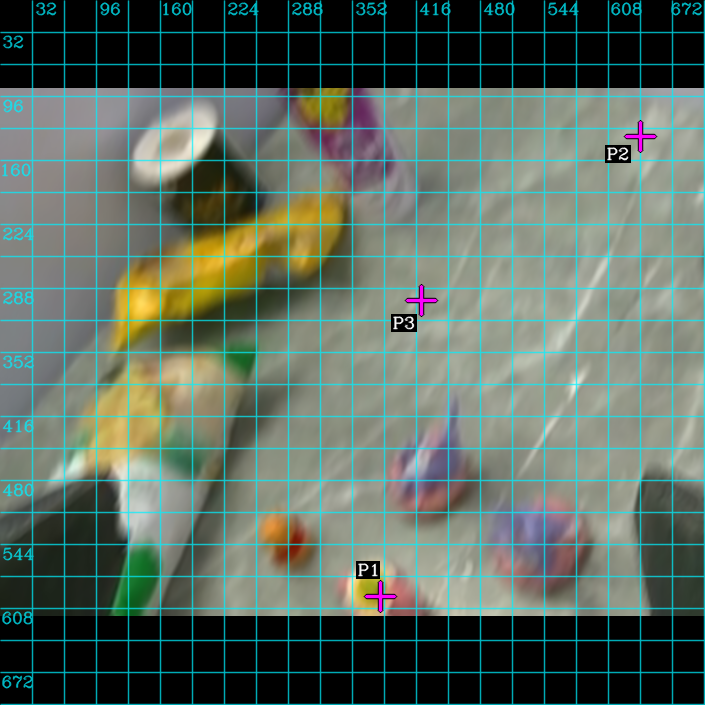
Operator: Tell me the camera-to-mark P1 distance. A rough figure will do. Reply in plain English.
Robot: It's roughly 22 inches from the lens.
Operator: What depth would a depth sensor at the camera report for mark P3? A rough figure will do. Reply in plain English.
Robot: Close to 30 inches.
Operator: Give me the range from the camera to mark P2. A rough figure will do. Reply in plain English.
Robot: About 30 inches.
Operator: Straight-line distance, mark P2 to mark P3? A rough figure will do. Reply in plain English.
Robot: About 9 inches.
